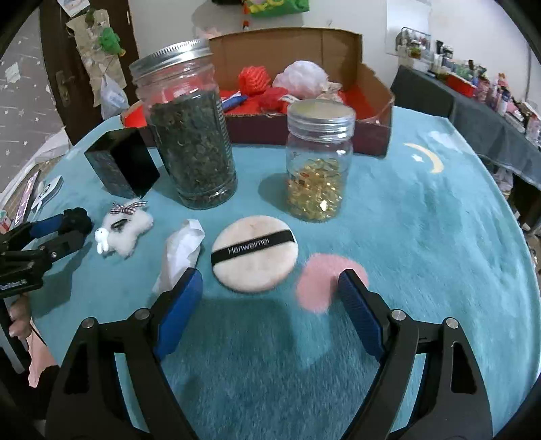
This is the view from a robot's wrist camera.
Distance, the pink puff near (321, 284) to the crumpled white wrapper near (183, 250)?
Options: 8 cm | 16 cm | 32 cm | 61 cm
8 cm
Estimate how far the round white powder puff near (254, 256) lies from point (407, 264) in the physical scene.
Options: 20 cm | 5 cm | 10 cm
10 cm
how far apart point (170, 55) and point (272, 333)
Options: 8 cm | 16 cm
16 cm
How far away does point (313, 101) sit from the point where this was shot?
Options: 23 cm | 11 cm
11 cm
